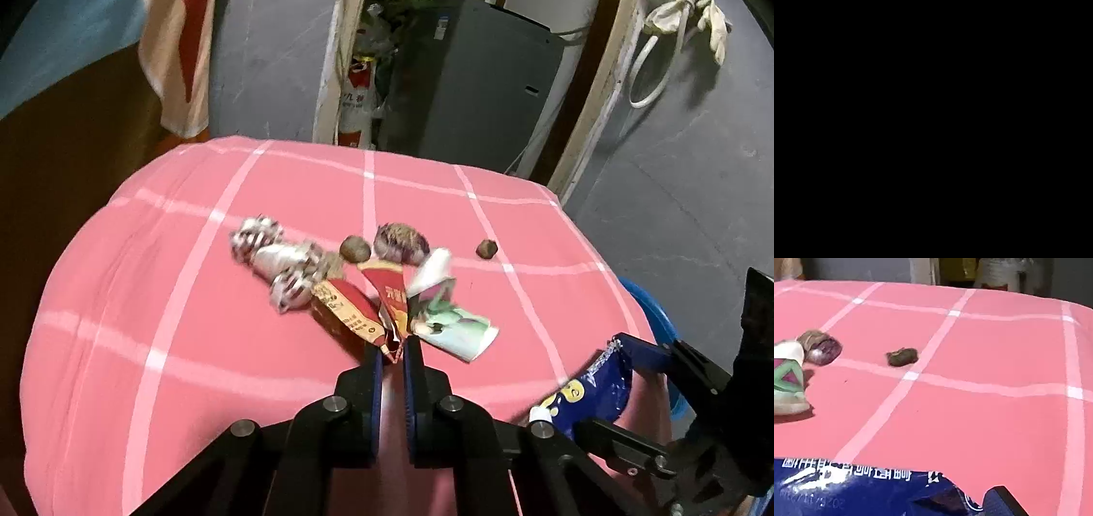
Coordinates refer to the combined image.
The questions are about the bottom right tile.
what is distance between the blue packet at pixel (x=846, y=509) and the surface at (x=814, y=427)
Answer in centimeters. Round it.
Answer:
8
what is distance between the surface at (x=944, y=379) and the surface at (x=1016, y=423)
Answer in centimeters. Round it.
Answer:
6
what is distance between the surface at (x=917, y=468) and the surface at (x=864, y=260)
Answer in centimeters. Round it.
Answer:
62
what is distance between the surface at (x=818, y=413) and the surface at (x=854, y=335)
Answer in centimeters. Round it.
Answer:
10
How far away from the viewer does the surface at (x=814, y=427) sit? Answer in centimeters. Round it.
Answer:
15
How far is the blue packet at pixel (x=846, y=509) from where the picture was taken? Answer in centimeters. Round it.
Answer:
9
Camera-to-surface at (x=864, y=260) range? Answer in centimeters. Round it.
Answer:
64
